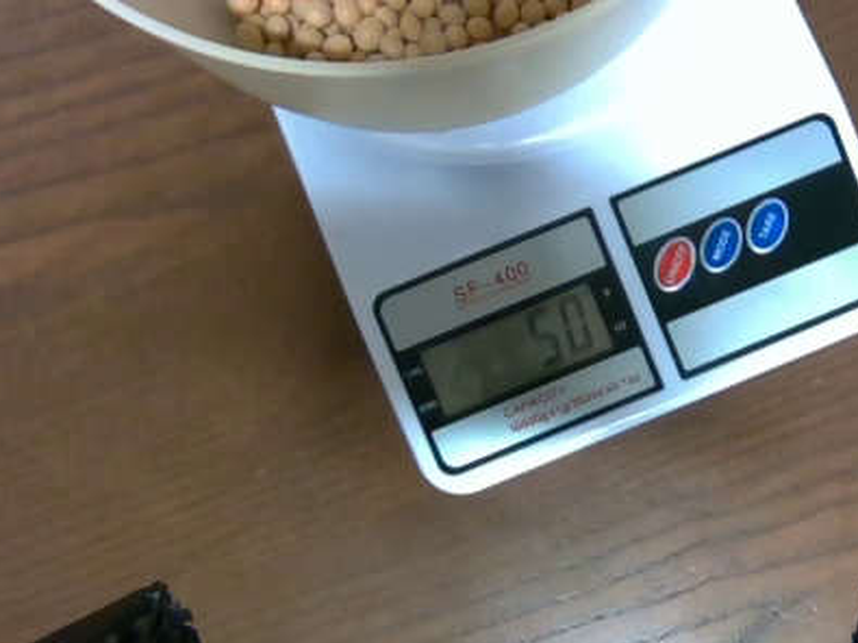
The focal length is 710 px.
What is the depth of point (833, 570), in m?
0.21
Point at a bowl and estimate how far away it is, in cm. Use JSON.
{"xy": [465, 87], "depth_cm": 13.1}
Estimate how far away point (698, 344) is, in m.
0.20
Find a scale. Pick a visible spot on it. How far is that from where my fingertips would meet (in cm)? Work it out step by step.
Where the fingertips would meet: pixel (520, 641), depth ≈ 9.5 cm
Scale: pixel (615, 248), depth ≈ 19.8 cm
Forward = object depth - fingertip depth = 19.8 - 9.5 = 10.3 cm
Right of the fingertips ≈ 2.6 cm
Down from the fingertips ≈ -7.4 cm
Straight-line distance = sqrt(forward^2 + right^2 + down^2) = sqrt(10.3^2 + 2.6^2 + (-7.4)^2) = 12.9 cm
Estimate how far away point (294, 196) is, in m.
0.22
